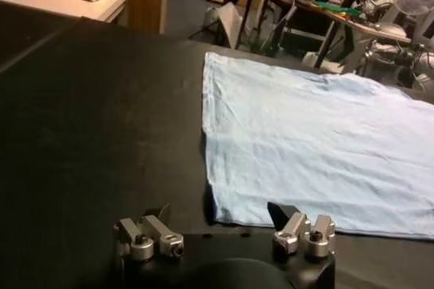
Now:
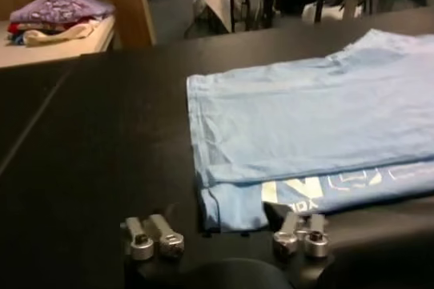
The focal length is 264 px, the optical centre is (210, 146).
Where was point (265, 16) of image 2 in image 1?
[271, 48]
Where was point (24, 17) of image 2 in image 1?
out of view
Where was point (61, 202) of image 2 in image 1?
[3, 179]
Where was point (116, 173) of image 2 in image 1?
[86, 162]
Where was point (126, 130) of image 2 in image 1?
[112, 114]
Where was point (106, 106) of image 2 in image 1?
[96, 81]
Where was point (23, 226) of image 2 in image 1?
out of view
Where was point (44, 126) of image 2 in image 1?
[14, 78]
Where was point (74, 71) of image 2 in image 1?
[70, 31]
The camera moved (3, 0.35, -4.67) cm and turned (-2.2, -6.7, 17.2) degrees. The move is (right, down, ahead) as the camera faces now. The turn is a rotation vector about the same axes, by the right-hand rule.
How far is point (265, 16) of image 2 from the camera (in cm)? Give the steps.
In image 1: (271, 48)
Lens distortion: small
Corrected for the turn = (271, 48) rotated by (2.2, 6.7, -17.2) degrees = (270, 14)
Parallax in x = 270 - 265 = 5 px, too small to triangulate
Estimated depth ~ 219.6 cm
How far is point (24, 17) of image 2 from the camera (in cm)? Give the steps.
In image 1: out of view, so can't triangulate
Estimated depth ~ 72.9 cm
